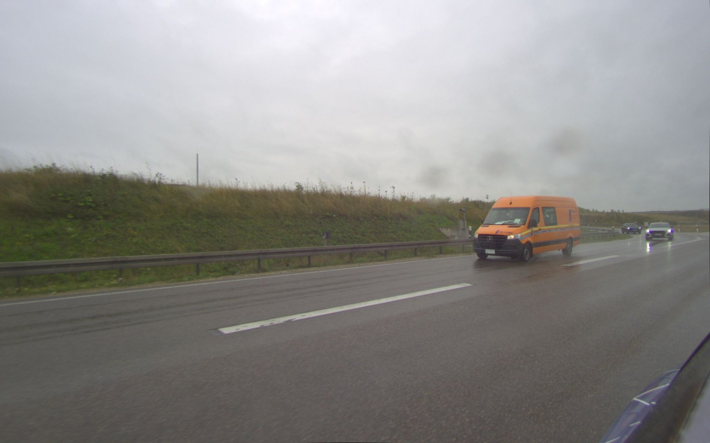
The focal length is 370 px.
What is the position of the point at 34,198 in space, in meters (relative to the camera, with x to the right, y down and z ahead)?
(-10.48, -0.62, 12.20)

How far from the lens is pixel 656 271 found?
10734 mm

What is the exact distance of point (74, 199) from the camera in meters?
13.0

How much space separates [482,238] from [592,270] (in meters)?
4.14

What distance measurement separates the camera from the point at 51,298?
7076mm

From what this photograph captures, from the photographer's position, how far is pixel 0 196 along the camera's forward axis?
1190 cm

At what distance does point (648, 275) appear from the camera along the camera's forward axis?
9.72 m

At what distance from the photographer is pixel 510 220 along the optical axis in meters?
14.7

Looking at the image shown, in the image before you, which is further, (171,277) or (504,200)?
(504,200)

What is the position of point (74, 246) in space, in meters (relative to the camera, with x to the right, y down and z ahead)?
(-8.57, 0.88, 11.43)

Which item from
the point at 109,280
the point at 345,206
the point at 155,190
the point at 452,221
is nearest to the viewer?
the point at 109,280

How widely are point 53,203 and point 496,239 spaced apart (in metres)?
15.8

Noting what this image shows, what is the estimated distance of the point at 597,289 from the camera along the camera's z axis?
7765 mm

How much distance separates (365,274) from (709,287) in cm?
780

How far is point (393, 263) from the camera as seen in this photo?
12763 mm

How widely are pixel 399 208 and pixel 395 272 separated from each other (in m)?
13.7

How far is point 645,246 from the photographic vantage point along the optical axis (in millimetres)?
20908

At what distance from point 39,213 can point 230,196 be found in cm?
713

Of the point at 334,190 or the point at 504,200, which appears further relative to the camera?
the point at 334,190

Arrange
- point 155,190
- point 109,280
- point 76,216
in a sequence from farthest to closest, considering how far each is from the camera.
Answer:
point 155,190 > point 76,216 > point 109,280

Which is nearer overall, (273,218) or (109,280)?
(109,280)

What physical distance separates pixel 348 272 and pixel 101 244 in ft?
26.9

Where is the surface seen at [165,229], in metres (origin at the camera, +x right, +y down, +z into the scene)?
(-6.94, 0.42, 13.81)
